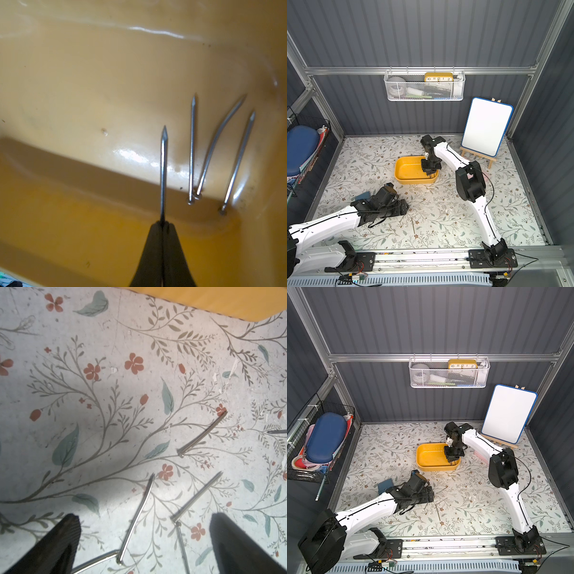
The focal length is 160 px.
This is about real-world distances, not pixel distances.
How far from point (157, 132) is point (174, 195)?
5.2 centimetres

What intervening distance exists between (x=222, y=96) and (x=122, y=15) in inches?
2.73

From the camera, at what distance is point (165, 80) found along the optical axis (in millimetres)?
95

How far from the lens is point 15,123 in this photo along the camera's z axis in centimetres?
15.5

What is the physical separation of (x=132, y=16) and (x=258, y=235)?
0.446ft

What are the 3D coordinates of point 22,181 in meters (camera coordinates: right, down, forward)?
(-0.116, 0.034, 0.176)

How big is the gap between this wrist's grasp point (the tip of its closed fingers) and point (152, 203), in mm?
44

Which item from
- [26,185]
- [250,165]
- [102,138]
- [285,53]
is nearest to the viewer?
[285,53]

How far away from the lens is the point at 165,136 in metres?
0.109

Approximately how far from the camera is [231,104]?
0.086m

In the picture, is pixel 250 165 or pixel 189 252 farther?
pixel 250 165

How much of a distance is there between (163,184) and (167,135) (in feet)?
0.128

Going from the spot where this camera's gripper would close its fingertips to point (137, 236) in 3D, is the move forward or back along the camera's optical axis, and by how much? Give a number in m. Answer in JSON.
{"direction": "forward", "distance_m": 0.042}

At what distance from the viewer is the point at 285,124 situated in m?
0.078

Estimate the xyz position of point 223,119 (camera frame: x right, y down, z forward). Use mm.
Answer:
(49, -14, 91)

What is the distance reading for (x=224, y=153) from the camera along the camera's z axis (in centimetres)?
9.9

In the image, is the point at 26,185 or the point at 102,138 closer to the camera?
the point at 102,138

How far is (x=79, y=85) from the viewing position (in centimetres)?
11.8

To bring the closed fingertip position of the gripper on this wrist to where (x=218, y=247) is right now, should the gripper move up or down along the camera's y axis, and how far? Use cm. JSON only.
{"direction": "down", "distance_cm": 2.4}

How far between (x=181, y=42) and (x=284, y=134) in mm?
73

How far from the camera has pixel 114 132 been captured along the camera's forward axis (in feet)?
0.405

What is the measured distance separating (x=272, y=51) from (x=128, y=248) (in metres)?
0.153

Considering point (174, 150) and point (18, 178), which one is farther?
point (18, 178)

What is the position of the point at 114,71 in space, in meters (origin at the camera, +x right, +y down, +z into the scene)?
(-0.018, -0.043, 0.104)

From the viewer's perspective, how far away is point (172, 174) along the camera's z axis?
0.394ft

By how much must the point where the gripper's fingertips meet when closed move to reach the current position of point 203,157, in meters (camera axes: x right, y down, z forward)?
(0.028, -0.040, 0.011)

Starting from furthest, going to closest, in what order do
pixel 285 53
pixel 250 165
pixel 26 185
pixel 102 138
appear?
1. pixel 26 185
2. pixel 102 138
3. pixel 250 165
4. pixel 285 53
